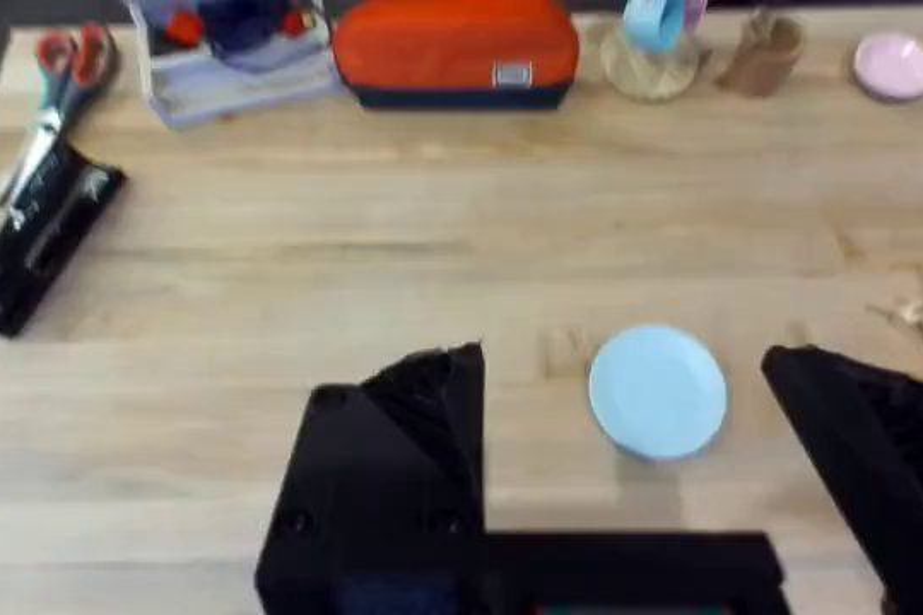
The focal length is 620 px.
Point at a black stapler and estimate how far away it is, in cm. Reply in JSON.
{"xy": [62, 204], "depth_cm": 56.8}
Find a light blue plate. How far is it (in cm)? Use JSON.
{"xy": [657, 392], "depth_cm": 52.7}
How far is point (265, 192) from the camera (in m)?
0.602
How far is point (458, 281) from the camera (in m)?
0.568
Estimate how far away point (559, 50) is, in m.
0.585
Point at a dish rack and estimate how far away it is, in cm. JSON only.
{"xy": [199, 91], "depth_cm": 62.4}
